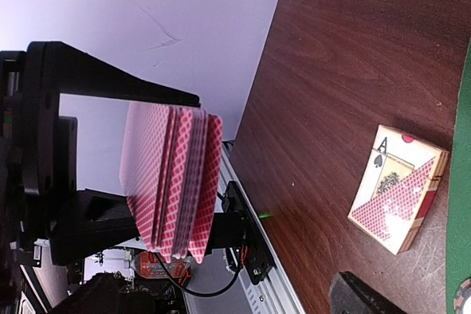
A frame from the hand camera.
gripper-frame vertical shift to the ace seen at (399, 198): down by 2.1 cm
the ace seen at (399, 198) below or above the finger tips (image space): above
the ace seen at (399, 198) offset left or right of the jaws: right by 14.0 cm
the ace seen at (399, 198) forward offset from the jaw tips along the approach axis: 8.6 cm
